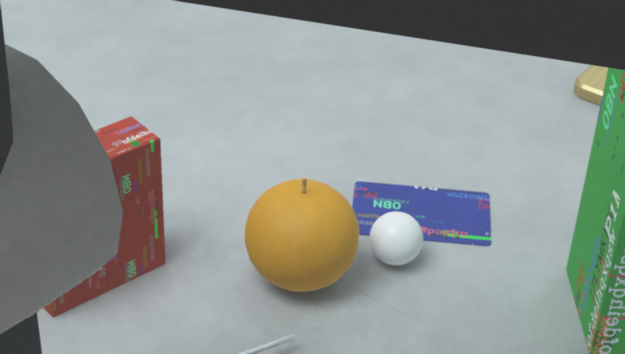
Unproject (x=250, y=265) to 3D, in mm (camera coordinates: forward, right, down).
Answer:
(712, -36, 51)

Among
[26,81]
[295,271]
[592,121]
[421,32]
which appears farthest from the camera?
[592,121]

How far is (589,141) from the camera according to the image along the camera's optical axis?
83.0cm

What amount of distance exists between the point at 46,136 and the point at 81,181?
0.020 meters

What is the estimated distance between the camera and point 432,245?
0.734m

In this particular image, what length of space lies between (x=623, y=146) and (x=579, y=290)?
0.112 meters

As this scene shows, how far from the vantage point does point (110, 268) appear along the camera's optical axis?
2.230 ft

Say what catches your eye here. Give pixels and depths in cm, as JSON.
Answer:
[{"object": "card", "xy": [429, 209], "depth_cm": 76.0}]

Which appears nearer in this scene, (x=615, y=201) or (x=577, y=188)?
(x=615, y=201)

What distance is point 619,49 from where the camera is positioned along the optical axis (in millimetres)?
351

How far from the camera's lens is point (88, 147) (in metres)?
0.419

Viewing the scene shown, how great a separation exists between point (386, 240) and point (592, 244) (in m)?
0.116

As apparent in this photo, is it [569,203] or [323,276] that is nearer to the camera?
[323,276]

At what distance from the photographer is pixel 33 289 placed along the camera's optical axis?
1.360 feet

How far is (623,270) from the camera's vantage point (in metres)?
0.624

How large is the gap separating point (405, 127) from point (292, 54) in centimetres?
12.2

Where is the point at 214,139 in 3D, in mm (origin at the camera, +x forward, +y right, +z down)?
(816, -65, -25)

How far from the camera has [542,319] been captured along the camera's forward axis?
68.4cm
